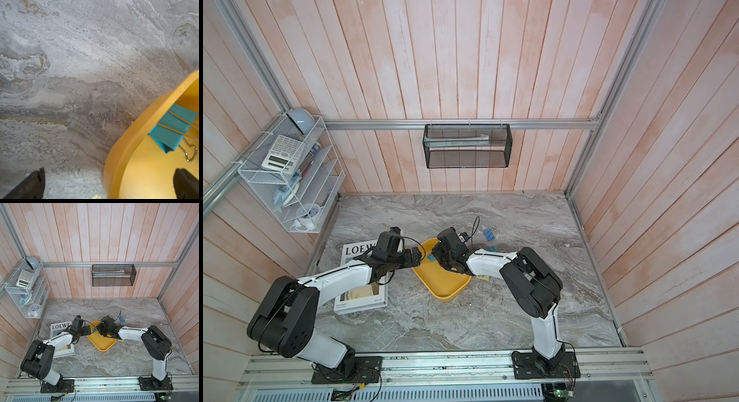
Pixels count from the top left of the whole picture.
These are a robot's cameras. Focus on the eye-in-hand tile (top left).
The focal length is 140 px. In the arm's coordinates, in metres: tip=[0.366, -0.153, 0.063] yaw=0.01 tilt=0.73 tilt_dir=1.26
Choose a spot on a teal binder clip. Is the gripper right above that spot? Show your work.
Teal binder clip: at (173, 127)
Spot straight below the gripper: (110, 172)
Offset right in the picture ≈ 0.075 m
Offset up in the picture ≈ 0.028 m
Picture right, in the arm's axes = (cos(yaw), sin(yaw)) = (cos(0.01), sin(0.01)) = (1.000, 0.010)
Picture up, in the arm's axes = (-sin(yaw), cos(yaw)) = (-0.010, 1.000)
Move = offset right × picture right + offset up × picture up = 0.075 × (1.000, 0.010) + 0.028 × (-0.010, 1.000) = (0.075, 0.029) m
Goal = tip + move = (0.366, -0.153) + (0.075, 0.029) = (0.441, -0.124) m
Distance to move = √(0.075² + 0.029²) = 0.080 m
Lined up (within 0.02 m)? 0.080 ≥ 0.02, so no
